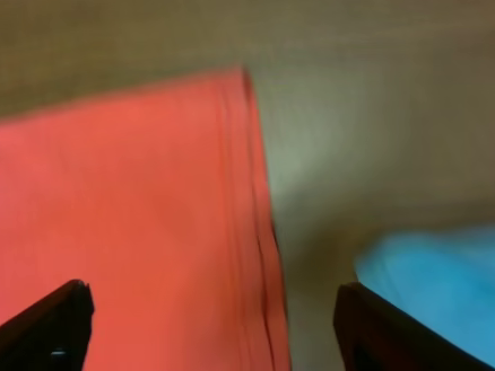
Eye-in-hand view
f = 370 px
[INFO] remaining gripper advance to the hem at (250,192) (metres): 0.126
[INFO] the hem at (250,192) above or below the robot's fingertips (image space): above
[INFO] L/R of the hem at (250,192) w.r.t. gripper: right
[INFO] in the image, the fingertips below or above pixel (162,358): above
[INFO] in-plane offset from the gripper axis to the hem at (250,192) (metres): 0.022 right; 0.037 down
